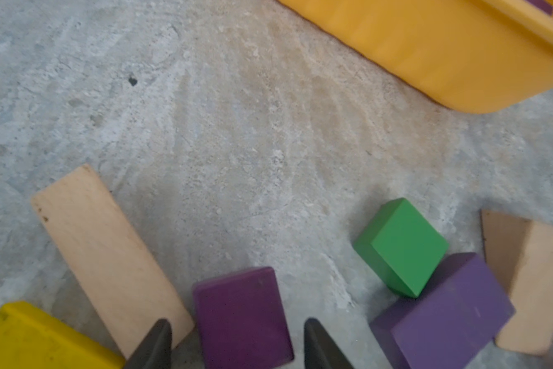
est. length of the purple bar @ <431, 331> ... 61 mm.
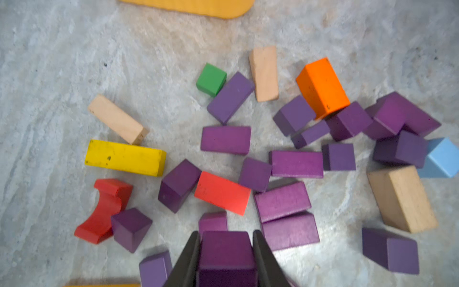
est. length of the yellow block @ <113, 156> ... 92 mm.
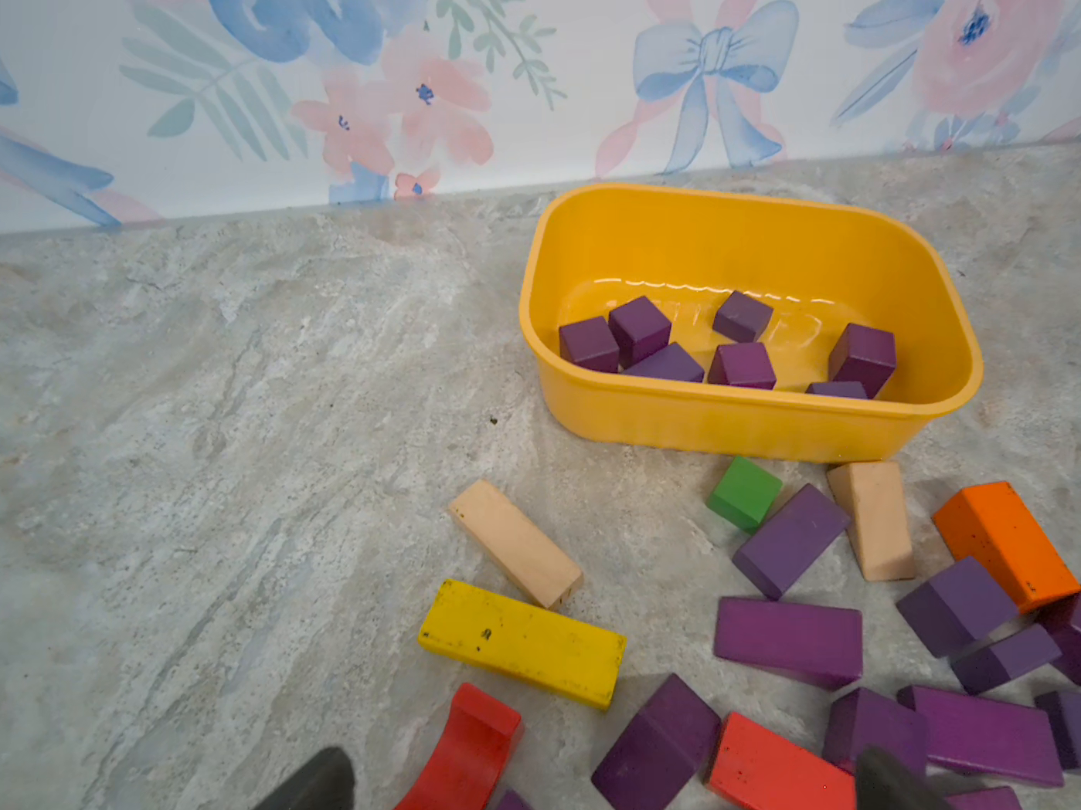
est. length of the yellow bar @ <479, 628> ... 88 mm.
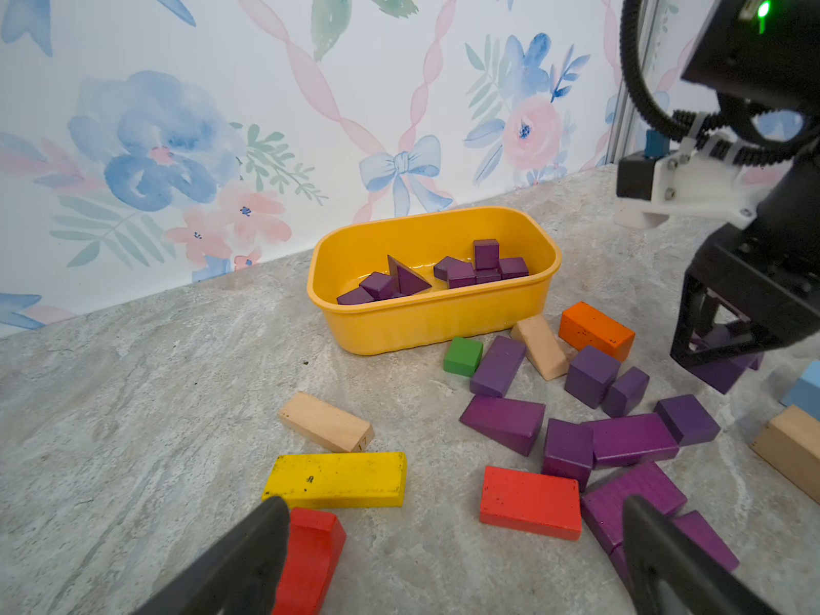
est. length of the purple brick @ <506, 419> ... 58 mm.
